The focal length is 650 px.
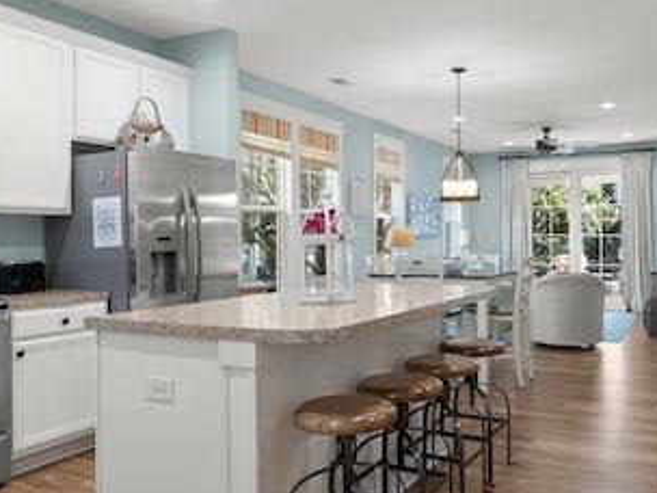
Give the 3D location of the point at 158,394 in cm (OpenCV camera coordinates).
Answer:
(-57, 50, 231)

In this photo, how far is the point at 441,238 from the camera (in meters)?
9.60

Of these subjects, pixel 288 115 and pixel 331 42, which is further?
pixel 288 115

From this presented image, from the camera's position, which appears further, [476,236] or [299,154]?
[476,236]

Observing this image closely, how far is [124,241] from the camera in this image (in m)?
3.85

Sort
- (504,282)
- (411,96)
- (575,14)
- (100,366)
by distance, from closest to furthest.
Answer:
(100,366) → (575,14) → (504,282) → (411,96)

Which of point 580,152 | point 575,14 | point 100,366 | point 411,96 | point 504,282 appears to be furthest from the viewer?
point 580,152

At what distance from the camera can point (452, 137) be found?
30.9 feet

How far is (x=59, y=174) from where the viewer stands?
13.0 ft

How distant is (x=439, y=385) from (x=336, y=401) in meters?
0.49

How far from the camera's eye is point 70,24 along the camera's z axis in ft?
14.4

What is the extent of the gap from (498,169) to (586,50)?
19.4 ft

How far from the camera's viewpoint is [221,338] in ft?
7.00

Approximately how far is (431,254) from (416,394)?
7319mm

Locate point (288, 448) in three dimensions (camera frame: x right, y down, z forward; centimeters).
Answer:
(-13, 69, 226)

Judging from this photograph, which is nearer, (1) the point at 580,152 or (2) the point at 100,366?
(2) the point at 100,366

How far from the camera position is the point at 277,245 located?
6.20 m

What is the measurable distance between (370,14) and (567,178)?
711 cm

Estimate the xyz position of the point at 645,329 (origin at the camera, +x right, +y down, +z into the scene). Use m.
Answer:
(3.97, 1.04, 7.83)

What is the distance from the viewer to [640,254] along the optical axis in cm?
966

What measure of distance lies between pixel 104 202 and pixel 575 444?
9.94ft

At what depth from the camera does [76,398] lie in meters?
3.76

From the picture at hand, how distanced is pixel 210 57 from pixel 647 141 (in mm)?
7591
